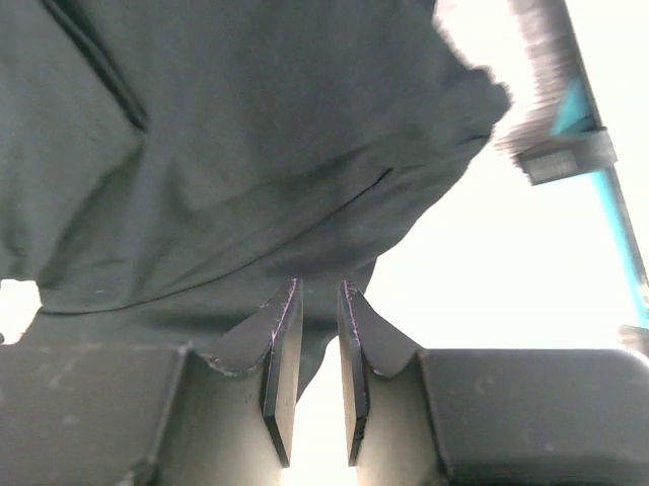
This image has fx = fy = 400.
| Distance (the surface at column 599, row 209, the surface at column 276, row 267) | 14.5 cm |
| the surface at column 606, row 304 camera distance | 18.4 cm |
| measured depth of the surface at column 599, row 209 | 17.0 cm |
